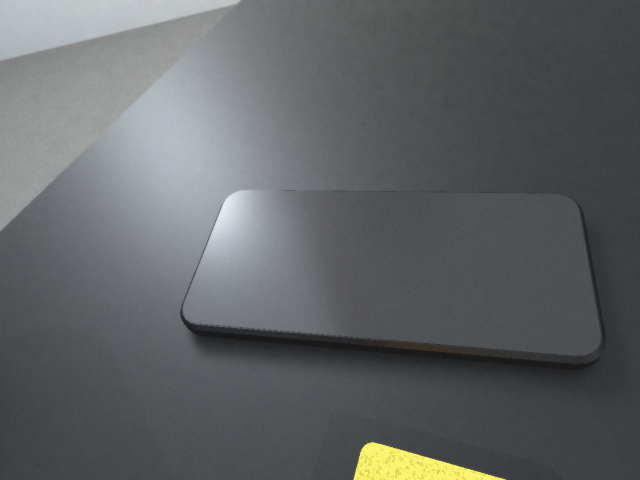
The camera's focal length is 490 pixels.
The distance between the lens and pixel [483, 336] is 16.6 cm.
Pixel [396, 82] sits 27.7 cm from the camera.
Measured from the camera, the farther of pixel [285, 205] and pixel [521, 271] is pixel [285, 205].
